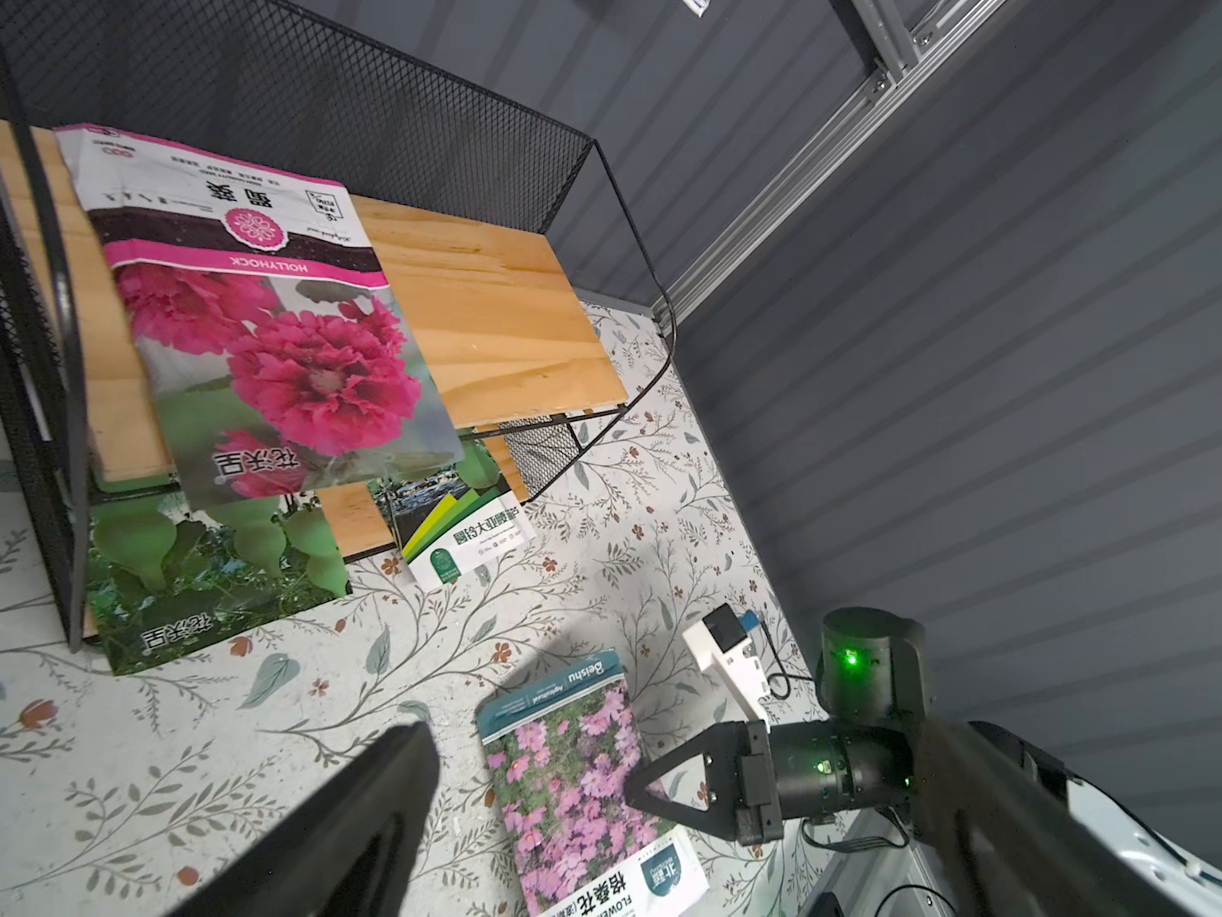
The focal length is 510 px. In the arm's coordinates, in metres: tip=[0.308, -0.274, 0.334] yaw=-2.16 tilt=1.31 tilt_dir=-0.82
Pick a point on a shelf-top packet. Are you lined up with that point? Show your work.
Shelf-top packet: at (271, 318)
Where the gripper would land, going straight down: (272, 892)
Gap right in the picture ≈ -0.119 m
Gap up in the picture ≈ 0.177 m
Picture right, in the arm's axes = (cos(yaw), sin(yaw)) = (cos(-2.16), sin(-2.16)) = (-0.556, -0.831)
Picture up, in the arm's axes = (-sin(yaw), cos(yaw)) = (0.831, -0.556)
Move = gap right × picture right + gap up × picture up = -0.119 × (-0.556, -0.831) + 0.177 × (0.831, -0.556) = (0.213, 0.000) m
Target = tip + move = (0.308, -0.274) + (0.213, 0.000) = (0.521, -0.274) m
Distance to move = √(0.213² + 0.000²) = 0.213 m
Lined up (within 0.02 m)? 0.213 ≥ 0.02, so no
